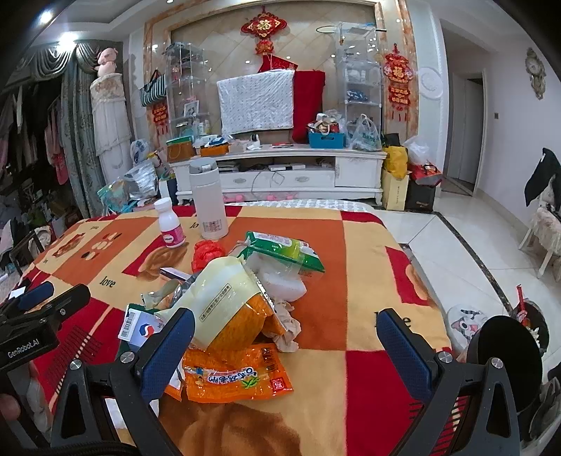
<question>I need to know which is nearer the camera, the yellow pouch at (228, 302) or the white TV cabinet at (281, 172). Reply in plain English.</question>
<answer>The yellow pouch, it seems.</answer>
<question>From the camera, how far is the green packet at (281, 253)? Reply in plain English.</question>
<answer>I'd estimate 23.9 centimetres.</answer>
<question>Need the farther of the orange wrapper at (238, 375) and the spot at (376, 206) from the camera. Reply in plain English.</question>
<answer>Looks like the spot at (376, 206).</answer>
<question>Estimate how far from the lens the spot at (351, 80) is. Reply in plain English.</question>
<answer>The spot at (351, 80) sits about 133.5 centimetres away.</answer>
<question>I'm wondering how far the yellow pouch at (228, 302) is from the spot at (135, 221). Reply in plain English.</question>
<answer>About 61.2 centimetres.</answer>
<question>Which is closer to the camera if you compare the spot at (381, 102) and the spot at (140, 297)? Reply in plain English.</question>
<answer>The spot at (140, 297), it seems.</answer>
<question>So how far away from us is the spot at (258, 255) in this picture? Reply in plain English.</question>
<answer>Somewhere near 22.7 centimetres.</answer>
